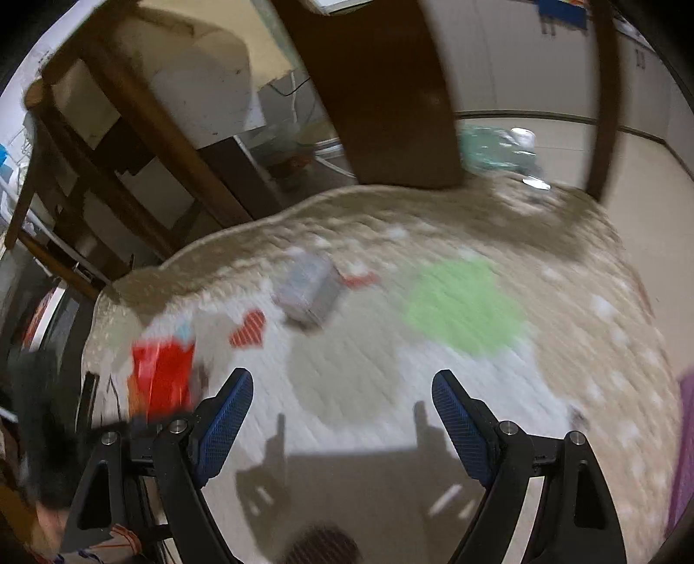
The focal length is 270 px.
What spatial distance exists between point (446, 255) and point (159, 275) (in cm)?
33.9

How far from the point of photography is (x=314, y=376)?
0.190 m

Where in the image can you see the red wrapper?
[163,378]

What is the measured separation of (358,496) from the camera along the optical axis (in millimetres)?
133

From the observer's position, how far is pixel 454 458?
127 mm

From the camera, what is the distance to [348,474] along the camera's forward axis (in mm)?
143

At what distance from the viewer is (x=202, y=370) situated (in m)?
0.231

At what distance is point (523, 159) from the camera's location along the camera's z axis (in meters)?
0.209

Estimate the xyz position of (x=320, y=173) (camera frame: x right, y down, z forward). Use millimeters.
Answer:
(-63, -369, 719)

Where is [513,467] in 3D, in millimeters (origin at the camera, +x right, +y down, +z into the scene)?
(47, 46, 51)

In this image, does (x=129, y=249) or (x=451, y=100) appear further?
(x=129, y=249)

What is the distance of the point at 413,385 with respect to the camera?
16.0cm

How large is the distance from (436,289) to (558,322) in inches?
3.87

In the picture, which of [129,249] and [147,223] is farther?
[129,249]

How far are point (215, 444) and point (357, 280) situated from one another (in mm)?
177

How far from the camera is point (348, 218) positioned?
0.762 feet

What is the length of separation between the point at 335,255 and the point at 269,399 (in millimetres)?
140

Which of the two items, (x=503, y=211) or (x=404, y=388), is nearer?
(x=404, y=388)
